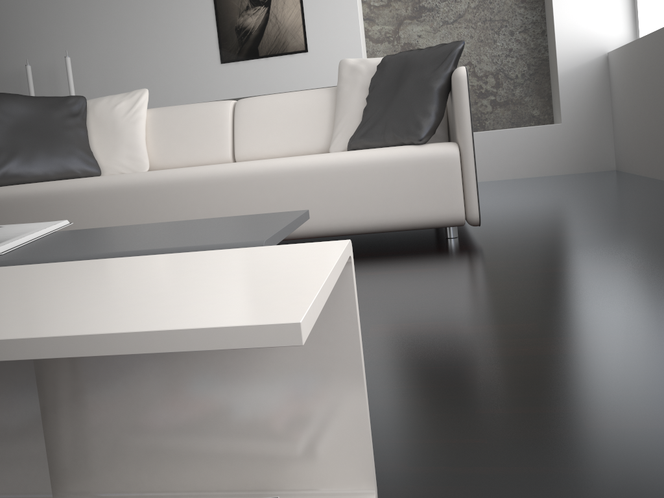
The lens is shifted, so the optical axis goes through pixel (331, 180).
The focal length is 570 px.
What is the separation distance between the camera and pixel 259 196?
2.25 m

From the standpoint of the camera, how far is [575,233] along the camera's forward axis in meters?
2.11

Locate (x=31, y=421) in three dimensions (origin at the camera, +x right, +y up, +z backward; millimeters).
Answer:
(-340, -273, -646)

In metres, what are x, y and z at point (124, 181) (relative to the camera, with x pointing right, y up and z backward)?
(-0.85, -0.01, -2.33)

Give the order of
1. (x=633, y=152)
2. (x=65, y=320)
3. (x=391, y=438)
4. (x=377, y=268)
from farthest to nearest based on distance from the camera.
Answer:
(x=633, y=152)
(x=377, y=268)
(x=391, y=438)
(x=65, y=320)

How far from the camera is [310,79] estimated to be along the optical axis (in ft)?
15.2

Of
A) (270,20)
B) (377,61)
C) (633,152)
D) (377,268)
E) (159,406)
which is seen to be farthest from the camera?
(270,20)

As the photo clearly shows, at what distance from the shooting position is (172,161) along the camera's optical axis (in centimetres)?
288

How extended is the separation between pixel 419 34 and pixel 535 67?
971mm

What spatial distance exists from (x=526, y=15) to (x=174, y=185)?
3.41 metres

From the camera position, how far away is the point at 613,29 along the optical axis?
418 cm

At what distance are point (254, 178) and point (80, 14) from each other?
11.7 ft

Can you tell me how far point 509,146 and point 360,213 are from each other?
8.37ft

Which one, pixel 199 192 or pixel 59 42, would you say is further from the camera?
pixel 59 42

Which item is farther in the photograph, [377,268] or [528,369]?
[377,268]

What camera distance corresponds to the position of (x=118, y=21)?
16.0ft

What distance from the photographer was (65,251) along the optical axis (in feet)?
2.57

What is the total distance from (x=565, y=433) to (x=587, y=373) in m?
0.21

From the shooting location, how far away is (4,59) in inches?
201

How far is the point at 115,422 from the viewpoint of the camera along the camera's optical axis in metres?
0.70

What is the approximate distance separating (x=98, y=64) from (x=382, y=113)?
3419 millimetres

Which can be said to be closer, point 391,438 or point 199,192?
point 391,438

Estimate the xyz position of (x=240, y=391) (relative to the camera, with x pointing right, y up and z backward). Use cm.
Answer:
(-11, -25, -67)
